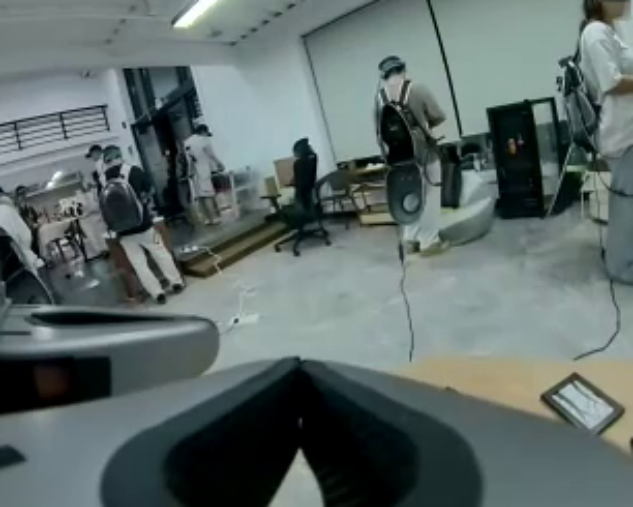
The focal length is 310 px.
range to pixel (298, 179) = 119.1 inches
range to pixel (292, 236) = 142.8 inches
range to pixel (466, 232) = 95.9 inches
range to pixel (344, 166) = 156.7 inches
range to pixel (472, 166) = 123.0 inches
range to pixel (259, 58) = 147.1 inches
